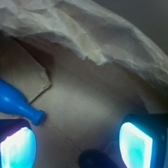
Input: From this vantage point, how far off is the plastic pickle @ [95, 159]?
Output: Maybe 13.2 centimeters.
Input: What's the depth to the point at [104, 125]?
Output: 13.9 centimeters or so.
Input: What's the length of the vector from the plastic pickle @ [95, 159] to the point at [42, 55]?
Output: Close to 14.6 centimeters.
